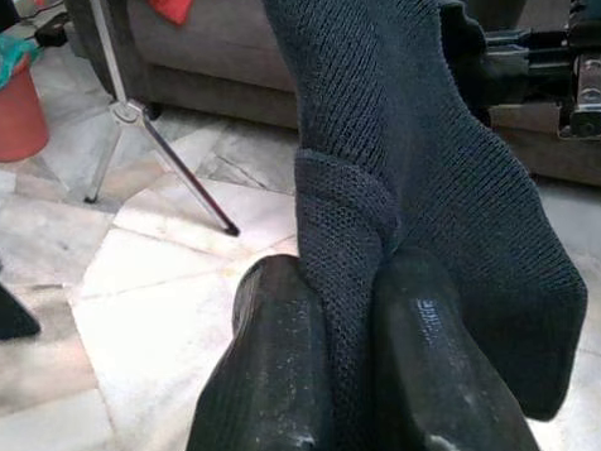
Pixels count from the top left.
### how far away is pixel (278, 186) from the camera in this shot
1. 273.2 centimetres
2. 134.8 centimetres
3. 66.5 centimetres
2

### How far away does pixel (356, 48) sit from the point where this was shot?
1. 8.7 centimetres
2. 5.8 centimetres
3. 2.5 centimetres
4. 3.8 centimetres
1

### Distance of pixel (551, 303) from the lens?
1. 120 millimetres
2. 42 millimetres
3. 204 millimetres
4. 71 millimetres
1

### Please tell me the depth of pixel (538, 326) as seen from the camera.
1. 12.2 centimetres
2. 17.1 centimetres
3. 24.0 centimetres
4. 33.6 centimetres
1

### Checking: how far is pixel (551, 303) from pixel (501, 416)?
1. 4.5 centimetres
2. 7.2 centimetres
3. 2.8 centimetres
2

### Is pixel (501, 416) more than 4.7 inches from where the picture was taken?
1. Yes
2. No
2

